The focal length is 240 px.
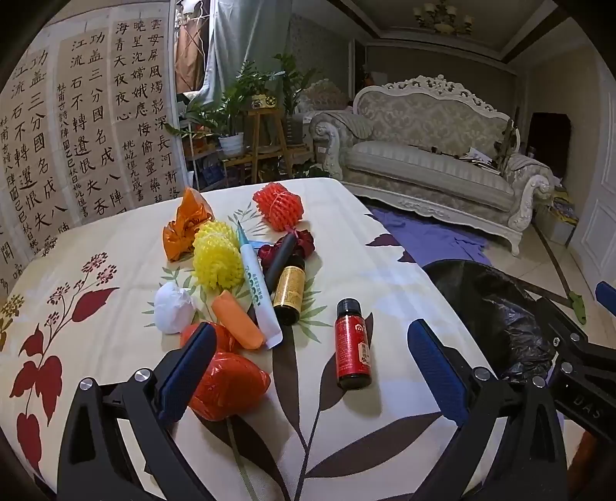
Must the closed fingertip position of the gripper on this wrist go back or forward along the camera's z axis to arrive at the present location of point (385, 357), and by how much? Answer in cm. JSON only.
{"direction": "forward", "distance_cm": 3.2}

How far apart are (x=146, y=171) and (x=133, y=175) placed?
78 mm

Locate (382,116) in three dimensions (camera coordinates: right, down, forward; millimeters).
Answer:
(652, -1309, 1817)

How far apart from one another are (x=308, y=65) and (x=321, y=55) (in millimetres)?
495

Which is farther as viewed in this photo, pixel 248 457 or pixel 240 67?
pixel 240 67

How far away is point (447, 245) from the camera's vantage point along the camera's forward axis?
52.26 inches

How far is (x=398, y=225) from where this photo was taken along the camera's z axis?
1.518 m

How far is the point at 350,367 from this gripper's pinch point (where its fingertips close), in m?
0.043

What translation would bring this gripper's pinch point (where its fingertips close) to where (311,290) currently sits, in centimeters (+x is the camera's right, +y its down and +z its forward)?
(0.1, -0.5, 9.0)

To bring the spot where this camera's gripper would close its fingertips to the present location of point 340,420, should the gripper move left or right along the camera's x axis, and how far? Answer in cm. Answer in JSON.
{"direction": "right", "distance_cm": 1.9}

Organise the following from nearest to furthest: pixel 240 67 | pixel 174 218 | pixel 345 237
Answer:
1. pixel 345 237
2. pixel 174 218
3. pixel 240 67

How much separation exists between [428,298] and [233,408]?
19.1 centimetres

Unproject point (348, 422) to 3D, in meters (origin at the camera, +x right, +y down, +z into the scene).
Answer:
(0.024, 0.105, 0.124)

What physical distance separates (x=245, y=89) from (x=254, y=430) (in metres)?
1.522

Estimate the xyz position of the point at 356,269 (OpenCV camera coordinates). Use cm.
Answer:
(4.7, 1.1, 24.2)

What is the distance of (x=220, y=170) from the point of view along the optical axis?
1.502 m

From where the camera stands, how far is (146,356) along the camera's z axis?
0.505ft

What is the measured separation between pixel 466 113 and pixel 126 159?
97.42 inches

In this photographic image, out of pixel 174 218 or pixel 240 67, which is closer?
pixel 174 218

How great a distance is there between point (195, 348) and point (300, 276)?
0.437ft

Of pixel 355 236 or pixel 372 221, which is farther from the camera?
pixel 372 221

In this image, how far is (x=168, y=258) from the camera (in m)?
0.254

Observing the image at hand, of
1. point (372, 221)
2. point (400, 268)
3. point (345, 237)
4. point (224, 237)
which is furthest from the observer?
point (372, 221)

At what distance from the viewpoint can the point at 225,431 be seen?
0.116m

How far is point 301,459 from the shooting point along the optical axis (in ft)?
0.343

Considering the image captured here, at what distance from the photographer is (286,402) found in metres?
0.136

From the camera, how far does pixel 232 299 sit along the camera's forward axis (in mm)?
177
